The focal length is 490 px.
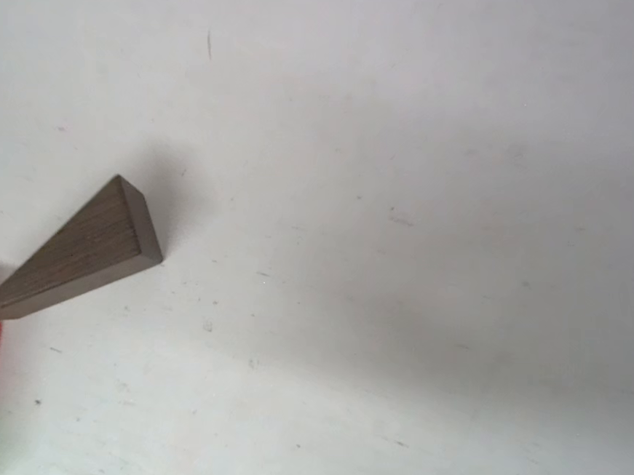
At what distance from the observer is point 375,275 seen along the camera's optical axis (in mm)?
182

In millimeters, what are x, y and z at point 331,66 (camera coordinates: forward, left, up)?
(192, -4, 61)

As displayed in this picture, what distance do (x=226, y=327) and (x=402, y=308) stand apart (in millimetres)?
63

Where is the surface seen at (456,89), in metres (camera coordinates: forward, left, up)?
(0.194, -0.050, 0.052)

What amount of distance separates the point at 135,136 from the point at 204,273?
57 millimetres

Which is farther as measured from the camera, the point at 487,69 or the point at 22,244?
the point at 487,69

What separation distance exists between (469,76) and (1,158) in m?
0.183

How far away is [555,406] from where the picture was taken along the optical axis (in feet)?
0.596

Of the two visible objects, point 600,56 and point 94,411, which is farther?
point 600,56

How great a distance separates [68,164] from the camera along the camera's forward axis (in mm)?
178

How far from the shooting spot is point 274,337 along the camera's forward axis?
176 mm

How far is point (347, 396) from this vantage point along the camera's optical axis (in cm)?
17.6

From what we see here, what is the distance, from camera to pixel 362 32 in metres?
0.195

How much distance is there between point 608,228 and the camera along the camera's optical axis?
0.192m

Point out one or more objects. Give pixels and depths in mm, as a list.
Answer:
- brown wedge [81, 257]: 146 mm

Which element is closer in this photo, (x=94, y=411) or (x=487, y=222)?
(x=94, y=411)

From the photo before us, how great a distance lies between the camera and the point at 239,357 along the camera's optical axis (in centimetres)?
17.4
